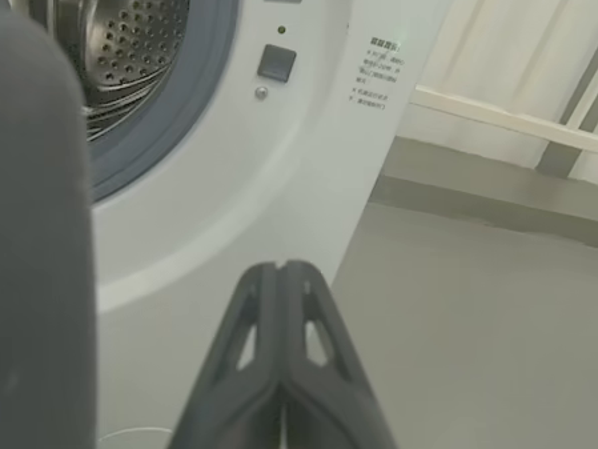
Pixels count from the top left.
In this image, the depth of point (318,120) is roughly 17.1 inches.
In camera coordinates, point (328,35) has a depth of 16.2 inches.
A string stretched from point (396,185) to point (318,120) would measure 38.8 inches.
